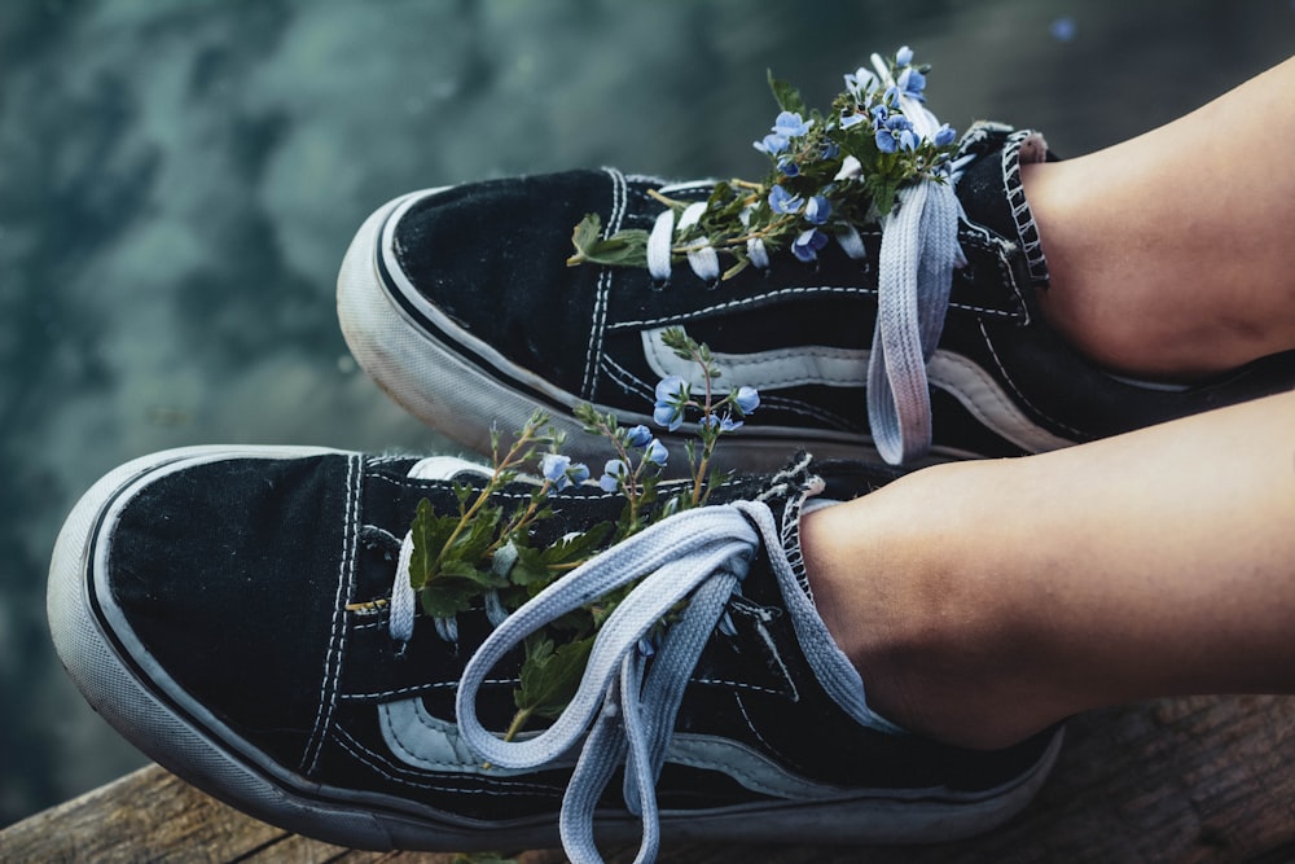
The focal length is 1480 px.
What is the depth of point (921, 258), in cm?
39.7
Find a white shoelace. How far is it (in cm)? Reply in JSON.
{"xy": [896, 292], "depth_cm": 39.3}
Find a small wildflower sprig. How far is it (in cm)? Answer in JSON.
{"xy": [526, 569], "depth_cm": 36.1}
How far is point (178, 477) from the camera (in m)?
0.391
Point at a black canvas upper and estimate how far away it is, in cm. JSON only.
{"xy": [332, 667], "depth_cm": 36.8}
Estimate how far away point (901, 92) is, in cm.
40.9
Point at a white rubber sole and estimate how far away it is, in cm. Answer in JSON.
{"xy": [373, 812], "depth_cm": 37.9}
